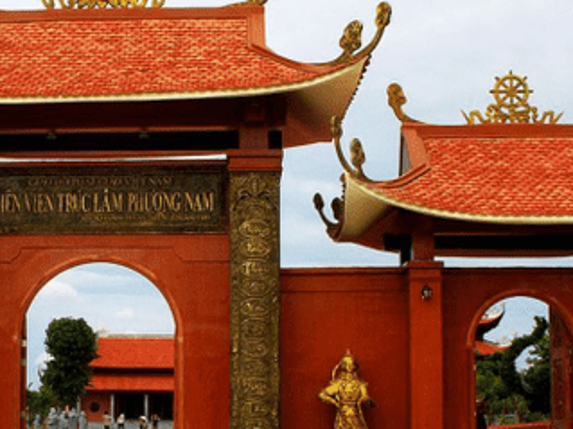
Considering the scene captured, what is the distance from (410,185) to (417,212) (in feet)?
1.36

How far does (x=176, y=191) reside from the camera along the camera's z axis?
12.5m

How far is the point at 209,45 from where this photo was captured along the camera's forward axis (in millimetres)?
13205

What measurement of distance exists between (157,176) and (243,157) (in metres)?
0.99

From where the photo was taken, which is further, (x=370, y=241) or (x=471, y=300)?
(x=370, y=241)

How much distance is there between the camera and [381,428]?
40.9 ft

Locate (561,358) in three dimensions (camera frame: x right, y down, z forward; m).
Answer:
(3.11, 1.65, 13.46)

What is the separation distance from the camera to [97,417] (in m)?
44.2

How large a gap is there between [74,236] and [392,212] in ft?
11.7

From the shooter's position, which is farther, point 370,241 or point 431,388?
point 370,241

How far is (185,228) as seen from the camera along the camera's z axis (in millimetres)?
12486

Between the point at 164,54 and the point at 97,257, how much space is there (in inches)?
96.3

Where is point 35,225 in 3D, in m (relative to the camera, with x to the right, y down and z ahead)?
(-2.77, 0.11, 12.44)

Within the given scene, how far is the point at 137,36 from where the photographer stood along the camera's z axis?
1336 centimetres

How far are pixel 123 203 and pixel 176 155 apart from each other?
0.82 metres

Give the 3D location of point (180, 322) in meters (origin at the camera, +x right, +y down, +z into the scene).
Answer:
(-1.14, 1.16, 12.31)

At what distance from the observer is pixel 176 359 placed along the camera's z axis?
12.4m

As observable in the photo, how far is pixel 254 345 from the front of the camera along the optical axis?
11965 millimetres

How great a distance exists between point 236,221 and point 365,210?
1.69m

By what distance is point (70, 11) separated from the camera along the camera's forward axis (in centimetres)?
1362
